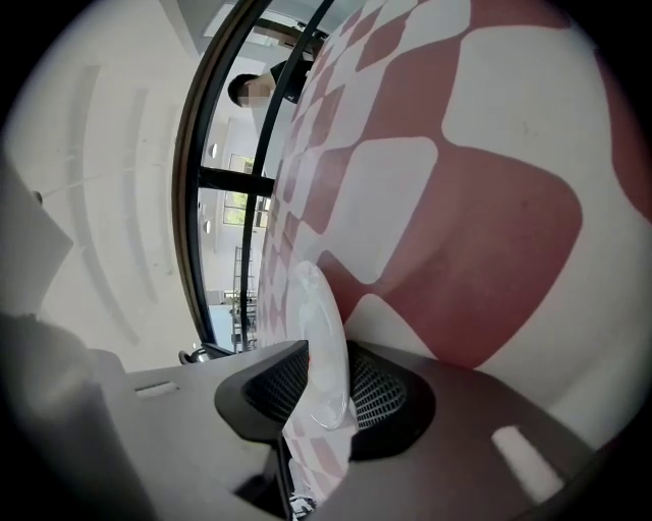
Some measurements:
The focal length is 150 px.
Which is farther from the spot the photo was taken from, the point at (x=333, y=379) or the point at (x=390, y=135)?
point at (x=333, y=379)
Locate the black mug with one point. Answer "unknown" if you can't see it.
unknown
At which pixel can you see the white plate, and how far away, in metres? Answer "unknown" if you can't see it.
(x=320, y=327), 0.13 m
So which is further, the point at (x=289, y=173) or the point at (x=223, y=188)?
point at (x=223, y=188)
